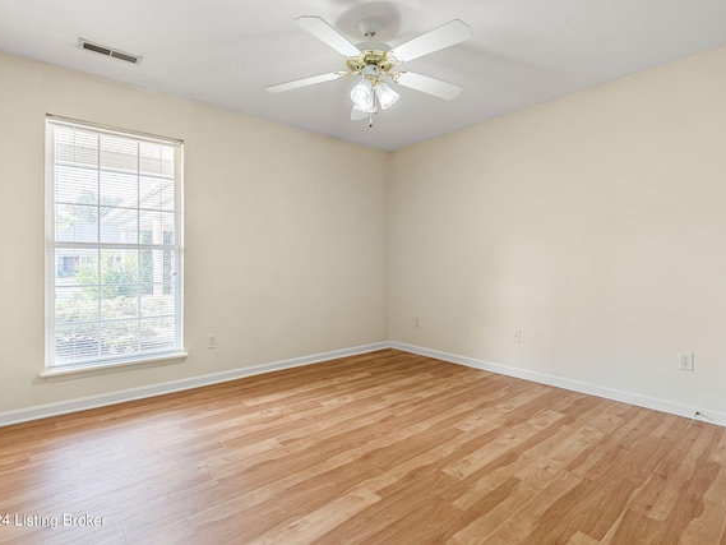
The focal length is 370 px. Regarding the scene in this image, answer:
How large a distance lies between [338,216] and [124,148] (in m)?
2.21

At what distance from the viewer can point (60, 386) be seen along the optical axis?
2847mm

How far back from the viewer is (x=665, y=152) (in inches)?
108

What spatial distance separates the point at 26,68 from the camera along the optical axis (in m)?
2.72

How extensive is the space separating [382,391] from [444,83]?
2.48 metres

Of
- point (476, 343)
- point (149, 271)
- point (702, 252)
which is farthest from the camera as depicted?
point (476, 343)

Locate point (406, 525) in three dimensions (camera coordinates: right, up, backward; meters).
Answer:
(0.19, -1.10, -1.61)

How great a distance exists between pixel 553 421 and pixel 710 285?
1467 mm

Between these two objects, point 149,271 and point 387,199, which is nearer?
point 149,271

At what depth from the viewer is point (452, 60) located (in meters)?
2.68

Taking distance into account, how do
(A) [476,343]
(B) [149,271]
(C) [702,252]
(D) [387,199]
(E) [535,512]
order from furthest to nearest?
(D) [387,199] → (A) [476,343] → (B) [149,271] → (C) [702,252] → (E) [535,512]

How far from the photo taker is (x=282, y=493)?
6.07ft

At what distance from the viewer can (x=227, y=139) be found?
362cm

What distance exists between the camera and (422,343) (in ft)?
15.2

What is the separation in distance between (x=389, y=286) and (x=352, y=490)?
3.36 meters

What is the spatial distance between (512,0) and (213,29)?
181cm

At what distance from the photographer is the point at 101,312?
9.91ft

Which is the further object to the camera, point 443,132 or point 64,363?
point 443,132

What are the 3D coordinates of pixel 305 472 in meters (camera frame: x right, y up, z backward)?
(-0.31, -1.09, -2.03)

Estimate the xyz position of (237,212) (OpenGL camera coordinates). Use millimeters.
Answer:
(-1234, 595, -3706)

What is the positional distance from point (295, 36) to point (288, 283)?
2.39 metres

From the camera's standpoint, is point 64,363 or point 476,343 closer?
point 64,363

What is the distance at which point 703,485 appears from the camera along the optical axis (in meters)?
1.86
